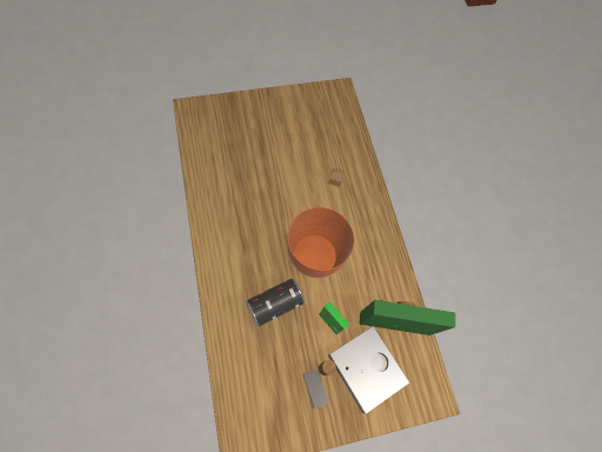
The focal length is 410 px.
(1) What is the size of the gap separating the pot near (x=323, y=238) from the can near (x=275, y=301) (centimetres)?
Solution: 2.3
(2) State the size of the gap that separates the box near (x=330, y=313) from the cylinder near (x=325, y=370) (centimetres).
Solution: 6.5
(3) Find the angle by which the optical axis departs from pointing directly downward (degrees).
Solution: 22
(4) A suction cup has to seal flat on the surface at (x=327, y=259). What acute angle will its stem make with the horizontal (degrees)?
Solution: 89
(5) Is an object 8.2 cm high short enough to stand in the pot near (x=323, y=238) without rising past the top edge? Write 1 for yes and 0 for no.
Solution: 1
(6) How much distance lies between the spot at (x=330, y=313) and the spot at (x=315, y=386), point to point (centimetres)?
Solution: 16.8
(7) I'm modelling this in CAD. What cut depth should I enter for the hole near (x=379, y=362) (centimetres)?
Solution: 1.6
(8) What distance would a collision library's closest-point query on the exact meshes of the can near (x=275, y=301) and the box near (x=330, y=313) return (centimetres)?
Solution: 4.2
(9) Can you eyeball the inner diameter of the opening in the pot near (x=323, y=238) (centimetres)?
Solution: 14.5
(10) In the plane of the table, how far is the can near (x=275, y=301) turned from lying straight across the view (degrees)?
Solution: 28
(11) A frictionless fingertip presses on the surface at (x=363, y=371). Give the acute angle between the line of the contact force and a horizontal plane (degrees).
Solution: 89
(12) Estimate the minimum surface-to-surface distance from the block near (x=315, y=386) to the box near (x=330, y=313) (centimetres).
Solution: 9.0
